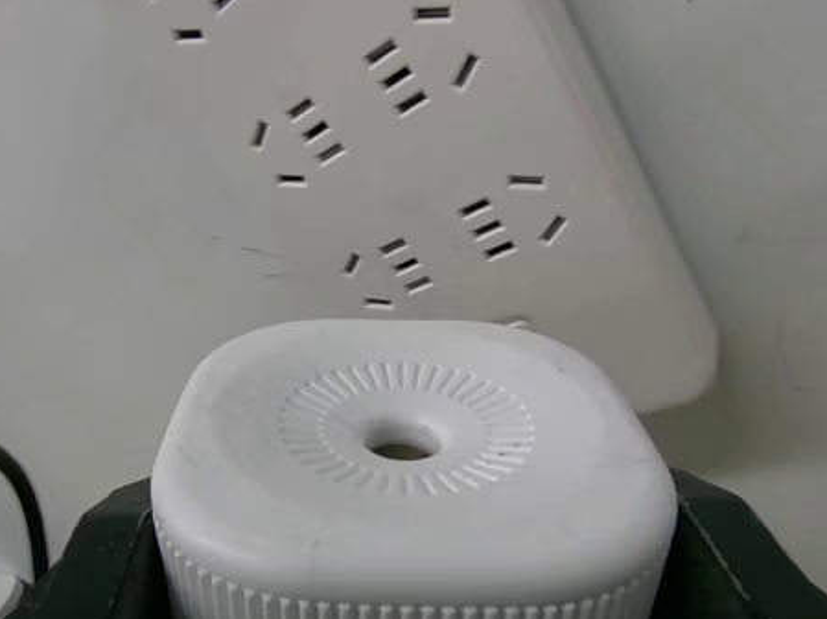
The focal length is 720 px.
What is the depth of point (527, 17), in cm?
13.9
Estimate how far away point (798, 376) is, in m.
0.192
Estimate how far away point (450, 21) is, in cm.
14.3
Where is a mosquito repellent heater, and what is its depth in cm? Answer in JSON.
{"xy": [413, 518], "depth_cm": 6.8}
